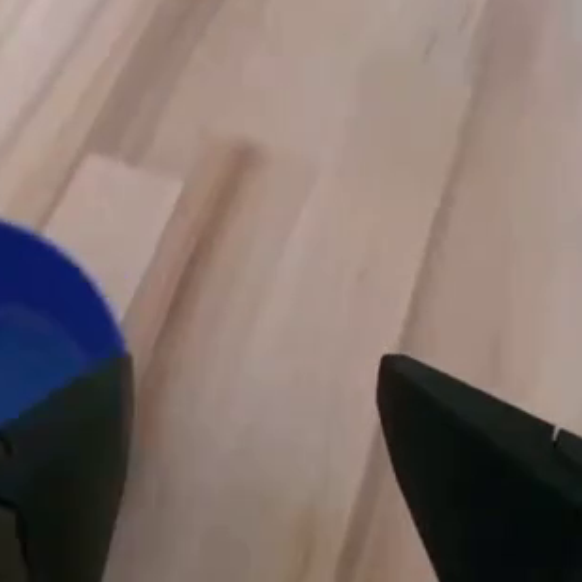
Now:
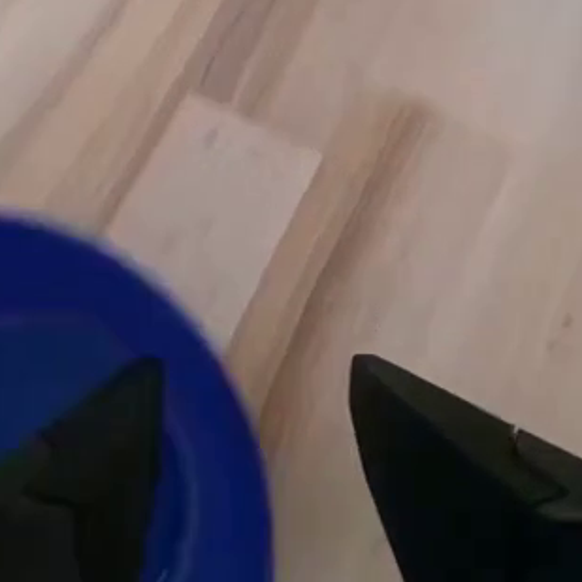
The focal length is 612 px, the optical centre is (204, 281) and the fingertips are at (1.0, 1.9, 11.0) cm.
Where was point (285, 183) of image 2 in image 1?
[158, 206]
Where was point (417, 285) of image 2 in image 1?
[255, 266]
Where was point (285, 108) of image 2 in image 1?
[156, 155]
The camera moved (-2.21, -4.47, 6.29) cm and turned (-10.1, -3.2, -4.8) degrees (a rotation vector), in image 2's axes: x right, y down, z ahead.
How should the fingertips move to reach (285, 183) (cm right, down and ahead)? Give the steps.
Match in image 1: (158, 206)
Lens distortion: small
Without the rotation = (158, 206) rotated by (10.1, 3.2, 4.8) degrees = (203, 91)
Shift in y = 91 - 183 = -92 px
Pixels from centre = 91 - 281 = -190 px
Depth = (focal length · move down - pixels from centre · move ahead) / shift = (612 · (-4.47) - (-190) · 6.29) / (-92) = (-2735.64 - (-1195.1)) / (-92) = -1540.54 / (-92) = 16.7 cm
Right of the camera = (x - centre x) · depth / focal length = (285 - 204) · 16.7 / 612 = 2.2 cm
Down from the camera = (y - centre y) · depth / focal length = (183 - 281) · 16.7 / 612 = -2.7 cm
From the fingertips = (right, down, depth) - fingertips = (2.2, -2.7, 16.7) - (1.0, 1.9, 11.0) = (1.2, -4.6, 5.7) cm
Between the fingers? no
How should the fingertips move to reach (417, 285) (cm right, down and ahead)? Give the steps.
Match in image 1: (255, 266)
Lens distortion: small
Without the rotation = (255, 266) rotated by (10.1, 3.2, 4.8) degrees = (297, 162)
Shift in y = 162 - 285 = -123 px
Pixels from centre = 162 - 281 = -119 px
Depth = (focal length · move down - pixels from centre · move ahead) / shift = (612 · (-4.47) - (-119) · 6.29) / (-123) = (-2735.64 - (-748.51)) / (-123) = -1987.13 / (-123) = 16.2 cm
Right of the camera = (x - centre x) · depth / focal length = (417 - 204) · 16.2 / 612 = 5.6 cm
Down from the camera = (y - centre y) · depth / focal length = (285 - 281) · 16.2 / 612 = 0.1 cm
From the fingertips = (right, down, depth) - fingertips = (5.6, 0.1, 16.2) - (1.0, 1.9, 11.0) = (4.6, -1.8, 5.2) cm
Between the fingers? no
